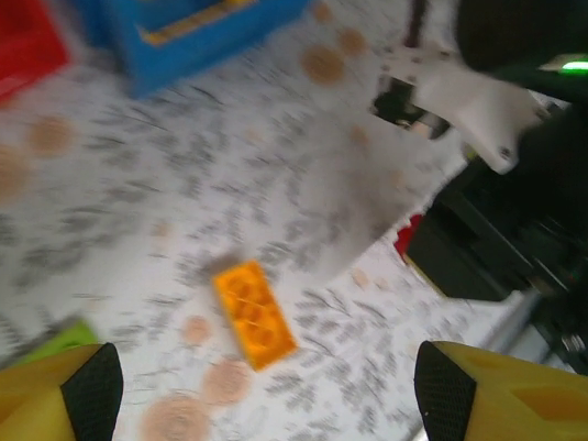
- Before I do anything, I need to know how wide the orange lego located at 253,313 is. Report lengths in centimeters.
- About 3.4 centimeters.
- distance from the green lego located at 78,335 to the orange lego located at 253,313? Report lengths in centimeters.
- About 10.5 centimeters.
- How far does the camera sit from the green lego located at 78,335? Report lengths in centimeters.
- The green lego located at 78,335 sits about 24.9 centimeters away.
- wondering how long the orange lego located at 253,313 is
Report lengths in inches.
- Roughly 2.5 inches.
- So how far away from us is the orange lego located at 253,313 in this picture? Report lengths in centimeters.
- I'd estimate 27.1 centimeters.
